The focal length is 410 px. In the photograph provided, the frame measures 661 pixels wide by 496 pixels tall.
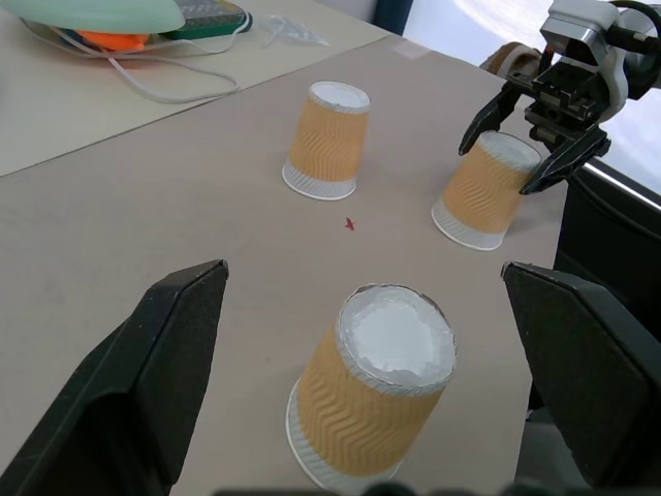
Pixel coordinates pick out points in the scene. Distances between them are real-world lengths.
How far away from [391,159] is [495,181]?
0.135 meters

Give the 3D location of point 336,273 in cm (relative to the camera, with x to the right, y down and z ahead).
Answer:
(0.5, 1.6, 30.5)

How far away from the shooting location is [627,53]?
1.026 feet

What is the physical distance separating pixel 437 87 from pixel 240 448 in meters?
0.643

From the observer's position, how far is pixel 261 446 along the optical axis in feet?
0.674

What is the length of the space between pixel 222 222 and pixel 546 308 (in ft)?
0.884

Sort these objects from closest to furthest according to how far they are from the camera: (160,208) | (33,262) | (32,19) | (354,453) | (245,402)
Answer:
(354,453) → (245,402) → (33,262) → (160,208) → (32,19)

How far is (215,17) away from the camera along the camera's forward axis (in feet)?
1.978

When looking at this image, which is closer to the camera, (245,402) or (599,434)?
(599,434)

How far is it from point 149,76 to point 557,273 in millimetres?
502

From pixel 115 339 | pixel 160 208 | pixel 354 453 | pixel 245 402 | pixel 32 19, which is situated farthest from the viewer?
pixel 32 19

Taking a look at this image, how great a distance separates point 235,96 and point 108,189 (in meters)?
0.221

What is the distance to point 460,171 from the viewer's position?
38.0 centimetres

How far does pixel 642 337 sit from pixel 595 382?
1.1 centimetres

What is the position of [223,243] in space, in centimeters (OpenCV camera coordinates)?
(-7.8, -0.6, 30.1)

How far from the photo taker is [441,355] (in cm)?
16.5

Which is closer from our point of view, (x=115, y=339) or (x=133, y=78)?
(x=115, y=339)

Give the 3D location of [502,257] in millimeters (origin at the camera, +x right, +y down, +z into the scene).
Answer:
(156, 6, 366)

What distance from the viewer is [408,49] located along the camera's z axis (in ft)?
2.669

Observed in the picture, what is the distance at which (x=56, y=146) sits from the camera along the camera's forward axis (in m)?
0.339

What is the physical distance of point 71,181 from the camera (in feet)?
1.025

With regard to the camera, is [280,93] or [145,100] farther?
[280,93]

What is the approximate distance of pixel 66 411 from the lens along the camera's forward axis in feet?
0.185
